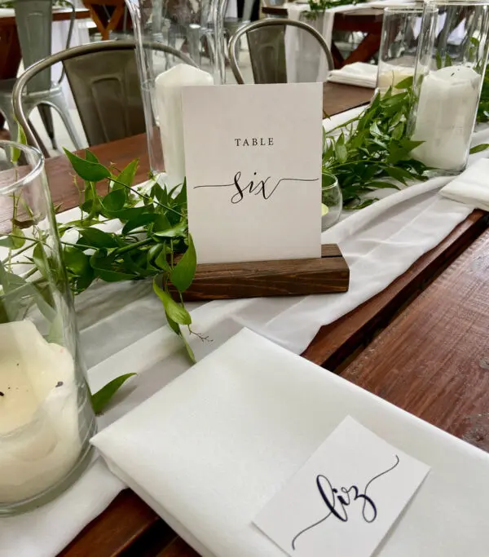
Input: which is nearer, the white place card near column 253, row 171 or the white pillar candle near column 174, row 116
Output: white place card
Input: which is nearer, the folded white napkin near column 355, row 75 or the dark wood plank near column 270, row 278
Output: dark wood plank
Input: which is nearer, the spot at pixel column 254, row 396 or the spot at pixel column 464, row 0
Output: spot at pixel column 254, row 396
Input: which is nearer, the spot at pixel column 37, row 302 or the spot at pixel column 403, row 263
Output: spot at pixel column 37, row 302
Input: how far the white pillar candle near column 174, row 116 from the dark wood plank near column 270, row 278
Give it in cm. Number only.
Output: 24.0
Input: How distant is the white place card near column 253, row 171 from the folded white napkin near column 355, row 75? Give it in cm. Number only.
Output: 88.9
